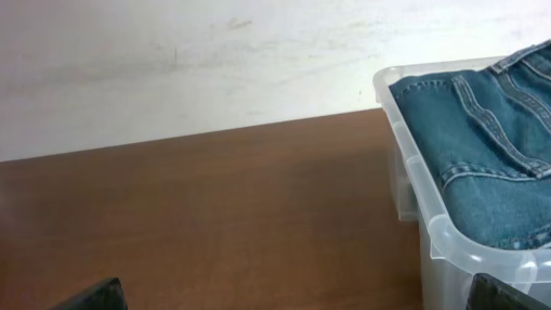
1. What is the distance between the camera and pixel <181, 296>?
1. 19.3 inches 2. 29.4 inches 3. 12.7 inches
3
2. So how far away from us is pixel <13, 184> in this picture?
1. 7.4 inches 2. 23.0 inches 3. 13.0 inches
2
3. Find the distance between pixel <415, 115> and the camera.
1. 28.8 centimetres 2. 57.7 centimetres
1
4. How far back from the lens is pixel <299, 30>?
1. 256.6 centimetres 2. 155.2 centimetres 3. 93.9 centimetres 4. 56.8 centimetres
4
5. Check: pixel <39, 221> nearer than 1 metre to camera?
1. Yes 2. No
1
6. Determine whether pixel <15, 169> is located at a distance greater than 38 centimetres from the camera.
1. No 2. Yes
2
